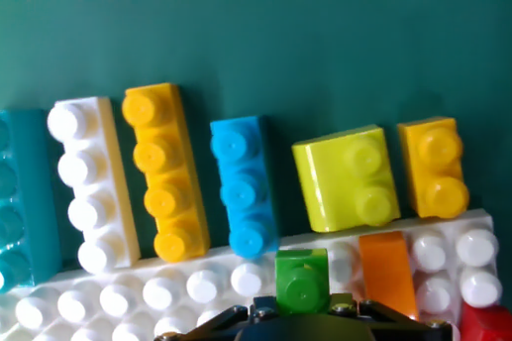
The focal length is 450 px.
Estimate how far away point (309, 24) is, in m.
0.320
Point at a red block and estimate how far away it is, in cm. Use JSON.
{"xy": [494, 337], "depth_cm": 30.2}
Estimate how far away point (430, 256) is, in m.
0.312
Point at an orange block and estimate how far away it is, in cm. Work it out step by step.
Pixel: (388, 283)
Edges: (363, 282), (411, 274)
Size in the image = sqrt((411 - 363)**2 + (282 - 274)**2) = 49 px
Physical size ~ 3.3 cm
Depth = focal length * physical size / size in the image = 450 * 3.3 / 49 = 30.3 cm
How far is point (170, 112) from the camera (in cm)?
31.6
